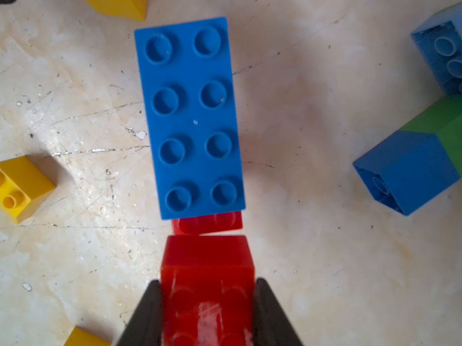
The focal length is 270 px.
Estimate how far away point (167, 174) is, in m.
0.10
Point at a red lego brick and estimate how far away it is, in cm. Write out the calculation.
Location: (224, 222)
Opposite edges: (172, 228), (242, 219)
Apparent span = √((242 - 172)² + (228 - 219)²) = 71 px
Actual span ≈ 2.8 cm
Distance from the camera = focal length · actual span / apparent span = 270 · 2.8 / 71 = 10.6 cm
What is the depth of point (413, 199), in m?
0.16
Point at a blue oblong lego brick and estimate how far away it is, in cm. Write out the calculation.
Location: (185, 55)
Opposite edges: (148, 124), (236, 113)
Apparent span = √((236 - 148)² + (124 - 113)²) = 89 px
Actual span ≈ 3.0 cm
Distance from the camera = focal length · actual span / apparent span = 270 · 3.0 / 89 = 9.1 cm
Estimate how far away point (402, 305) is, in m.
0.20
